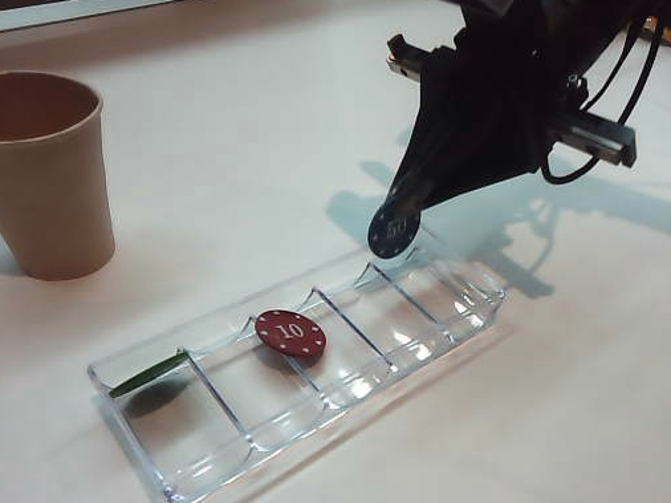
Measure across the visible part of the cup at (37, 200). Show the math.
Actual span ≈ 11.0 cm
Edges: (26, 71), (44, 279)
Span in the image = sqrt((44 - 26)^2 + (279 - 71)^2) = 209 px
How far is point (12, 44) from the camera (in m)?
0.537
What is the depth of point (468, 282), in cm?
38.1
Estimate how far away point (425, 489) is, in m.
0.276
